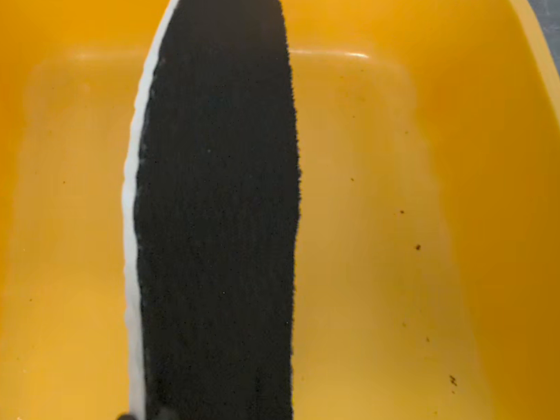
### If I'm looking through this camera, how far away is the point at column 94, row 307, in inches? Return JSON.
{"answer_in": 8.0}

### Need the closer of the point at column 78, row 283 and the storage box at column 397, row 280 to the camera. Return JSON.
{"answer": "point at column 78, row 283"}

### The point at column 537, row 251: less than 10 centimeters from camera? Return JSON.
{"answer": false}

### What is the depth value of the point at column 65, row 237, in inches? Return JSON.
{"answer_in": 8.1}

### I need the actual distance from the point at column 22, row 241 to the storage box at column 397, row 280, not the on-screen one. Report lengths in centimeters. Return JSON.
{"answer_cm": 18.0}

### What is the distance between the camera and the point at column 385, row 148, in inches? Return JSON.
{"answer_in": 10.7}

